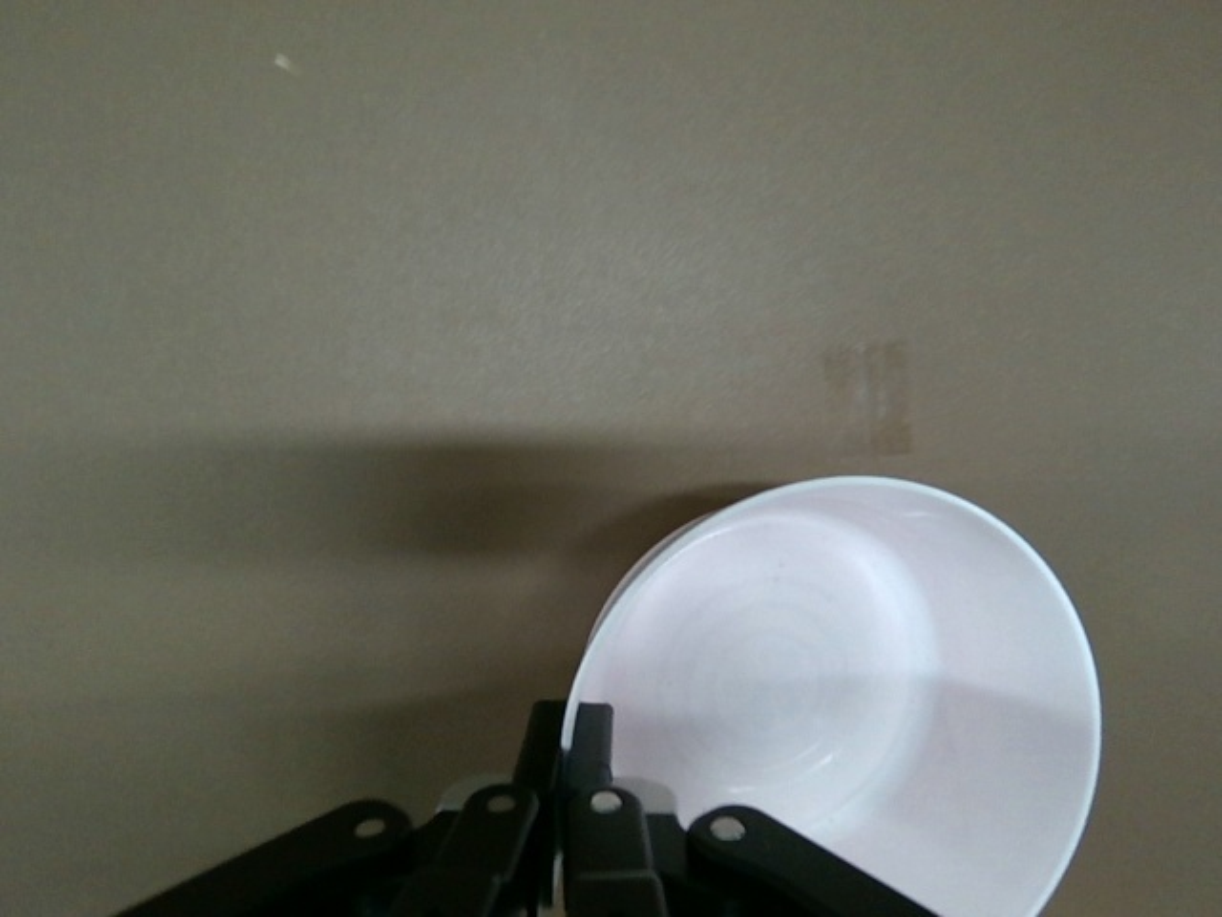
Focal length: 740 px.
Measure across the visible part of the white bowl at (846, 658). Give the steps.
Physical size: about 10.5 cm
Edges: (619, 588), (1098, 759)
Apparent size = sqrt((1098 - 619)^2 + (759 - 588)^2) = 509 px
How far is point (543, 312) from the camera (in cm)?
17.8
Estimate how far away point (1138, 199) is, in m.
0.190
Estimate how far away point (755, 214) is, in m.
0.181
